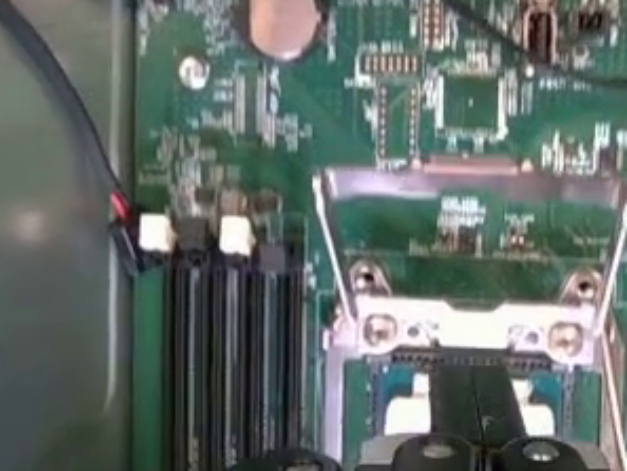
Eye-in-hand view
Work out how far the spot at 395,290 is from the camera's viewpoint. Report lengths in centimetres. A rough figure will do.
22 centimetres

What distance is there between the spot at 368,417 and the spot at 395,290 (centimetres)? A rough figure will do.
3 centimetres

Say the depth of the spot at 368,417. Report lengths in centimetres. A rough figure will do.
22 centimetres

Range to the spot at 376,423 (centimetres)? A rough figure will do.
22 centimetres

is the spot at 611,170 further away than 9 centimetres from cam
Yep

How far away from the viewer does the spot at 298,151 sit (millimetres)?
217 millimetres

